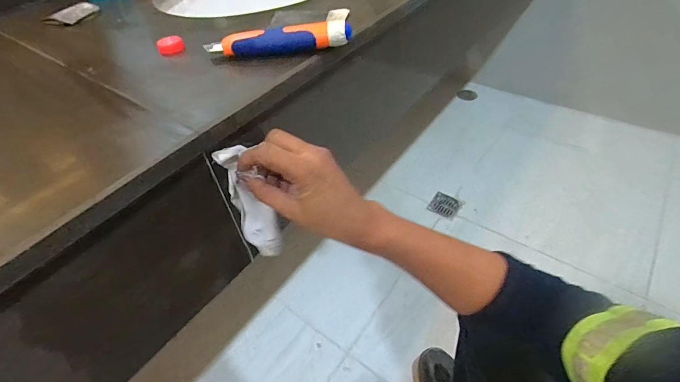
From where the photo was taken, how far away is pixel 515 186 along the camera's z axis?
1.429 m

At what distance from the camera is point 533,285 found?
0.404 m

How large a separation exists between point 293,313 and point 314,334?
89mm

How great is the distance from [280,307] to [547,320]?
0.799m

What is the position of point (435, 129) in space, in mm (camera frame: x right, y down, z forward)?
(457, -292, 1676)

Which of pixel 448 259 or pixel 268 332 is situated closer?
pixel 448 259

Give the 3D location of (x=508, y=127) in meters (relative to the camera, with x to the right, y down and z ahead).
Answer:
(0.734, -0.279, 1.534)

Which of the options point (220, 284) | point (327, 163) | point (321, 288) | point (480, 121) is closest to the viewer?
point (327, 163)

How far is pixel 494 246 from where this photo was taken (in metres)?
1.208

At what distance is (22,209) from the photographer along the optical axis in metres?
0.257

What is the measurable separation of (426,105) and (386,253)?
180.0cm

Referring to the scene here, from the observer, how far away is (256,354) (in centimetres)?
97.1

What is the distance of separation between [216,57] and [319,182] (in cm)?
19.3

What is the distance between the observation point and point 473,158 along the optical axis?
4.972 ft

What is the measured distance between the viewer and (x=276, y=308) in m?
1.054

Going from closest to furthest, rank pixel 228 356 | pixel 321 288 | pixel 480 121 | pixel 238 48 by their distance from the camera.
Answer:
pixel 238 48, pixel 228 356, pixel 321 288, pixel 480 121

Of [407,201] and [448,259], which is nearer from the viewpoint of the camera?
[448,259]

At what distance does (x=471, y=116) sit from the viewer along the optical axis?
163.8cm

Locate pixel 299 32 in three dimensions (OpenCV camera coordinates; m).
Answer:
(-0.044, -0.169, 0.374)

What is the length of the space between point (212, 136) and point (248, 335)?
0.849m

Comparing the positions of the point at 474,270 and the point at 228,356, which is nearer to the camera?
the point at 474,270

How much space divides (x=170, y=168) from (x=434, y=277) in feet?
0.917

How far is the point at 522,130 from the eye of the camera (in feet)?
4.921
